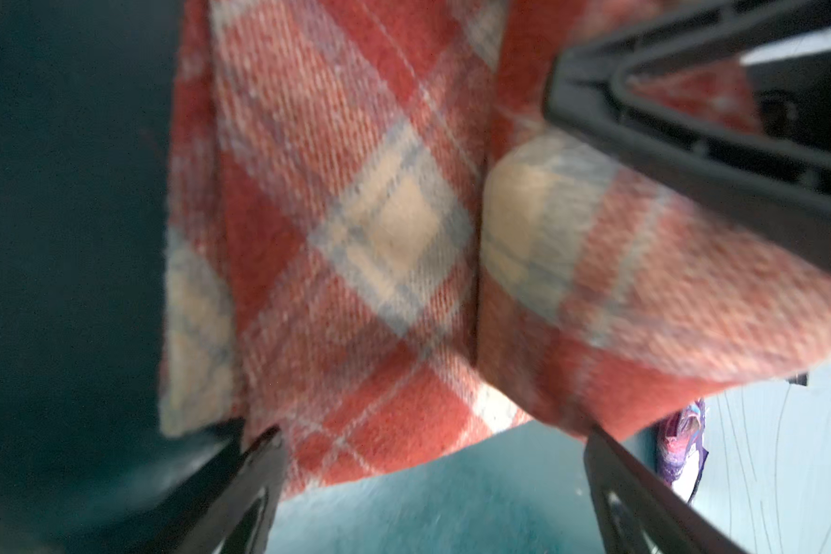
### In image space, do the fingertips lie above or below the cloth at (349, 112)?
Below.

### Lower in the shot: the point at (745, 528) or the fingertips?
The point at (745, 528).

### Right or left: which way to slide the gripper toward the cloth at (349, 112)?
Left.

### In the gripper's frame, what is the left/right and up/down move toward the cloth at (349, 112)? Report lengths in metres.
Left by 0.023 m, then up by 0.086 m.

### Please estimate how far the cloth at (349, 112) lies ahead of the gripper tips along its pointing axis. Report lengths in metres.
0.040 m.

